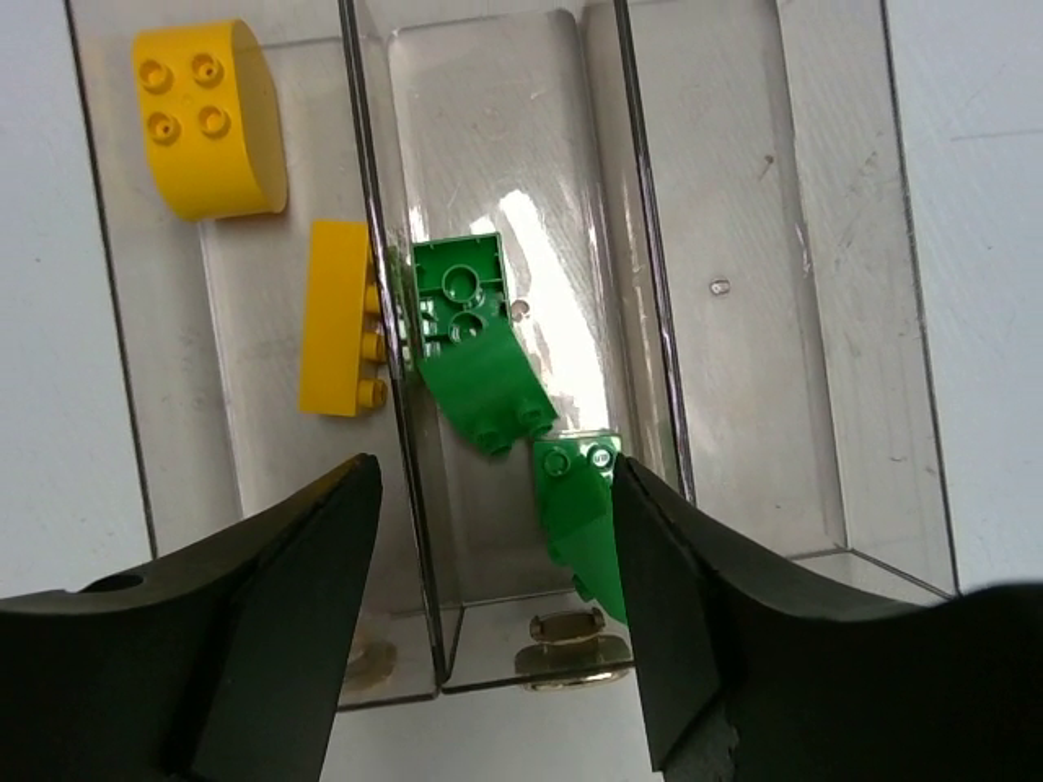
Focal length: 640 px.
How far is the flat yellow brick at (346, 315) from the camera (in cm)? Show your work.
True span ≈ 6.4 cm
Endpoints: (341, 416), (351, 221)
Apparent span = √((351 - 341)² + (416 - 221)²) = 195 px
Depth = focal length × true span / apparent span = 640 × 6.4 / 195 = 21.0 cm
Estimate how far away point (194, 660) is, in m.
0.07
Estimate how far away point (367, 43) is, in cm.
22.8
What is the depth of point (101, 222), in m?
0.23
